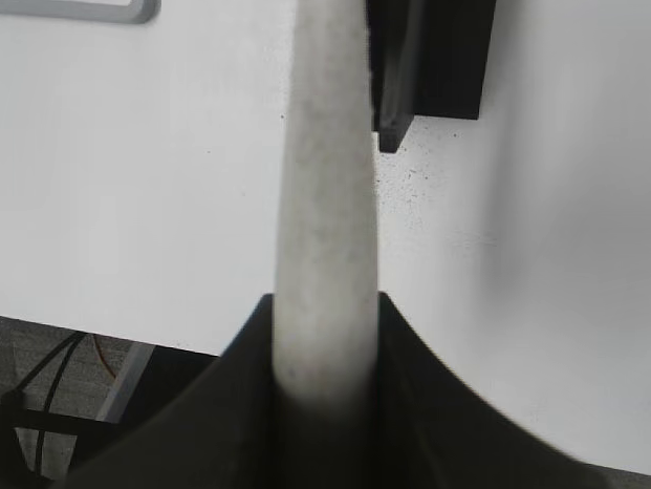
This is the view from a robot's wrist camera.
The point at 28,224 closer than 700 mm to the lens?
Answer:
yes
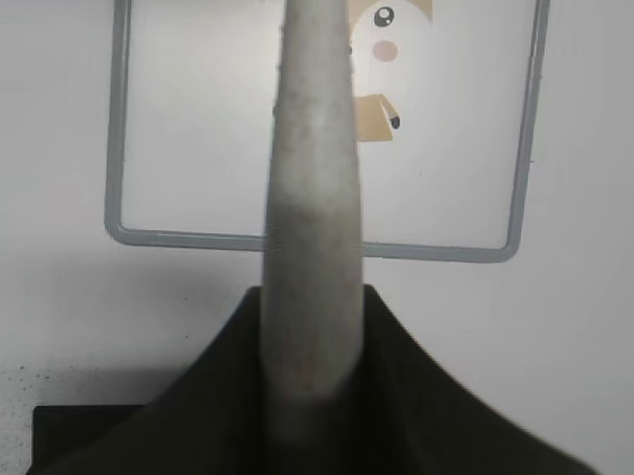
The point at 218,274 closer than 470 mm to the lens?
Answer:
yes
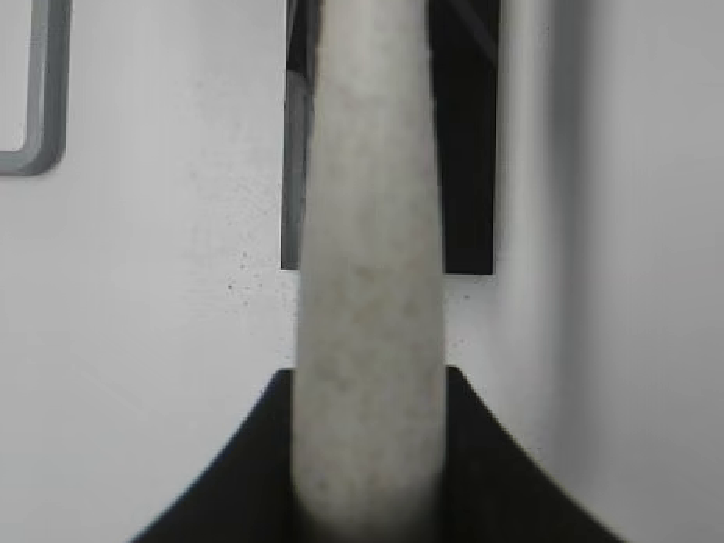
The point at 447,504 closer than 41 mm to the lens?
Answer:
no
